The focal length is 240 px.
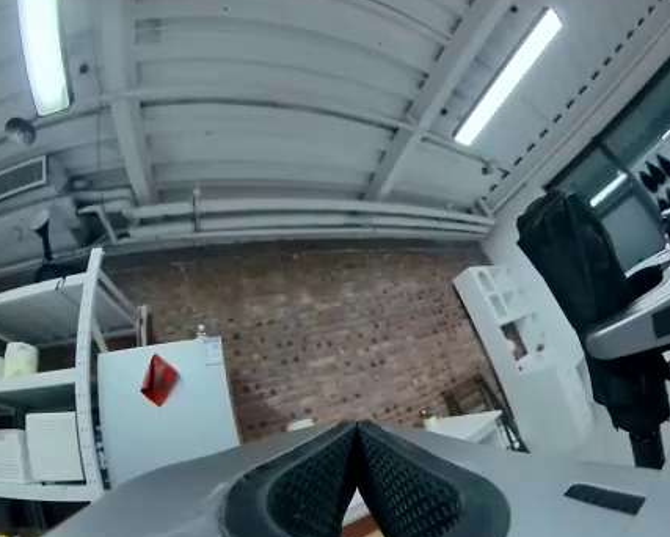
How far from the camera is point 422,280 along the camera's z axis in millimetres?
2284

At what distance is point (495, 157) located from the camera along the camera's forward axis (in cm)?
229.9

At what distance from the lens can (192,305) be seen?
1.487 meters

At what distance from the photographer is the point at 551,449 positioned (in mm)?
1185

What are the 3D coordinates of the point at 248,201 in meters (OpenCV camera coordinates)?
(-0.581, -0.459, 1.577)

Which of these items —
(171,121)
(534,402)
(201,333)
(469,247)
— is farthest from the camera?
(469,247)

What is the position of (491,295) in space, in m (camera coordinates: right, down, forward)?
(1.521, 0.230, 2.032)

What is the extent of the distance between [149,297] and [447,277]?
270.3 centimetres

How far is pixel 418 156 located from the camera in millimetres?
2075

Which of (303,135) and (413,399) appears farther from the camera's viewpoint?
(303,135)

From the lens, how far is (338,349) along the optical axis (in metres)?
1.615

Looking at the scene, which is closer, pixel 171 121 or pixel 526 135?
pixel 171 121

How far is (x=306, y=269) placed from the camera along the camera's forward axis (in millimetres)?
1933

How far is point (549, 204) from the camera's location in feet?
0.479

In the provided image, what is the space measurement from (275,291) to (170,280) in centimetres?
77.1

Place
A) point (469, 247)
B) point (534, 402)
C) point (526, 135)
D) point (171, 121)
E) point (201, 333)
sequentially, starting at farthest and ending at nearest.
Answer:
point (469, 247) → point (526, 135) → point (534, 402) → point (171, 121) → point (201, 333)

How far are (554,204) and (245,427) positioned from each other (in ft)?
5.138

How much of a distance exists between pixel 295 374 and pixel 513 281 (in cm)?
255.0

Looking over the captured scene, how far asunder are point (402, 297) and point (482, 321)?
84.3cm

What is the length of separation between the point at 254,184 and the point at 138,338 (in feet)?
4.620

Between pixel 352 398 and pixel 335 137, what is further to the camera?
pixel 335 137

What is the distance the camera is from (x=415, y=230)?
96.58 inches

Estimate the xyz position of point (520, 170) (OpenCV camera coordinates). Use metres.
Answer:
(2.243, -1.298, 2.429)
